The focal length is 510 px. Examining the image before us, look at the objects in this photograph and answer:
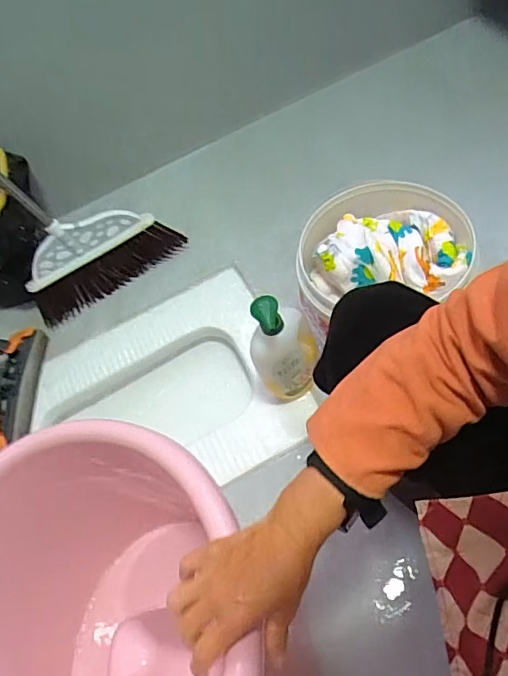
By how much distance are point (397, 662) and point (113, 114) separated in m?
1.144

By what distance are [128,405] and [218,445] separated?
0.324 meters

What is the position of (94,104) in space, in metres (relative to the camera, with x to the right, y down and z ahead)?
(-0.324, -0.478, 1.067)

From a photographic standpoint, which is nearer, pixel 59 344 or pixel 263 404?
pixel 263 404

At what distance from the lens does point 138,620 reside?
2.205ft

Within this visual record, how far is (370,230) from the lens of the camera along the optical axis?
803 mm

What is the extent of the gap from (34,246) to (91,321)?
0.731 feet

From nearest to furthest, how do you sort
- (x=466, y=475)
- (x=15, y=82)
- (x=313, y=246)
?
(x=466, y=475) → (x=313, y=246) → (x=15, y=82)

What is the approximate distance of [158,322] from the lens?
1.121 m

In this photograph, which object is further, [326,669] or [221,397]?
[221,397]

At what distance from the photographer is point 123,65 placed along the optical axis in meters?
0.922

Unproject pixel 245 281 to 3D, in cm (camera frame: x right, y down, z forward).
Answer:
(-1.7, -12.5, 113.7)

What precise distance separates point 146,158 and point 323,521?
122.6 cm

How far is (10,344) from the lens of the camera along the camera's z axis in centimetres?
110.1

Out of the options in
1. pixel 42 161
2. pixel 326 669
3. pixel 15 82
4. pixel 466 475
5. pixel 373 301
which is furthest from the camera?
pixel 42 161

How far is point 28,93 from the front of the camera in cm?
107.6

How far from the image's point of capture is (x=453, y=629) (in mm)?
466

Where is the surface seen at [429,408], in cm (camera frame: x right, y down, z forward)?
(12.8, 5.1, 36.0)

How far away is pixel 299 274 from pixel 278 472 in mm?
345

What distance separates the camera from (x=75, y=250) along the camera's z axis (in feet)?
3.643

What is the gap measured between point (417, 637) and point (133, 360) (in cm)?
74.2

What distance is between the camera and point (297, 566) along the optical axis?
1.239 ft
